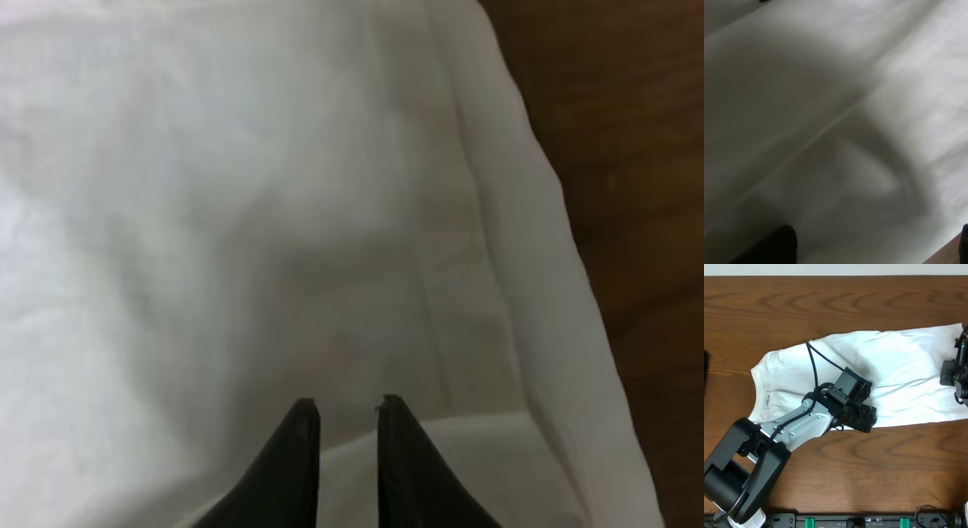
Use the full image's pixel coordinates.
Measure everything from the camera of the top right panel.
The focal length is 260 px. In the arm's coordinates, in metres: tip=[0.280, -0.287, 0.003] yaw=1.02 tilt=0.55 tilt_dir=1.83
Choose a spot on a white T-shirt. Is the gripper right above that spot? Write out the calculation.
White T-shirt: pixel (894, 96)
Spot straight below the gripper: (856, 226)
Offset right in the picture: about 0.016 m
Offset up in the picture: about 0.053 m
Picture right, in the arm's axes = (cos(yaw), sin(yaw)) = (cos(1.02), sin(1.02)) = (0.523, 0.852)
Picture up, in the arm's axes = (-sin(yaw), cos(yaw)) = (-0.852, 0.523)
Move = offset right * picture right + offset up * picture up = 0.016 * (0.523, 0.852) + 0.053 * (-0.852, 0.523) = (-0.037, 0.041) m
Target = tip + move = (0.280, -0.287) + (-0.037, 0.041) = (0.243, -0.246) m
Distance to move = sqrt((-0.037)^2 + 0.041^2) = 0.055 m
Lined up (within 0.02 m)? 0.055 >= 0.02, so no
